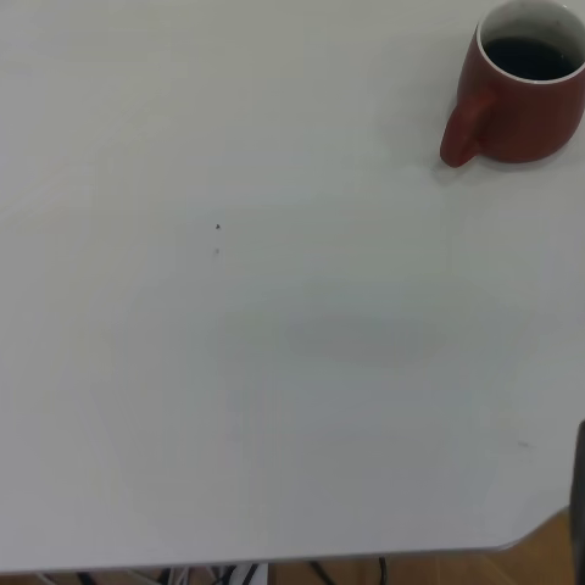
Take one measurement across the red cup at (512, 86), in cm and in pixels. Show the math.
Physical size ≈ 9.1 cm
Endpoints: (462, 72), (584, 107)
Size in the image = √((584 − 462)² + (107 − 72)²) = 127 px
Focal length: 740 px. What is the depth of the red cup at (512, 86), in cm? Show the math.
Distance from the camera = focal length × physical size ÷ size in the image = 740 × 9.1 ÷ 127 = 53.0 cm
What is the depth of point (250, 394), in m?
0.50
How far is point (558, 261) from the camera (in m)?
0.54
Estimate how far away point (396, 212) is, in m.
0.56
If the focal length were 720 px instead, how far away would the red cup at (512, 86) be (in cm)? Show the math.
Distance from the camera = focal length × physical size ÷ size in the image = 720 × 9.1 ÷ 127 = 51.6 cm
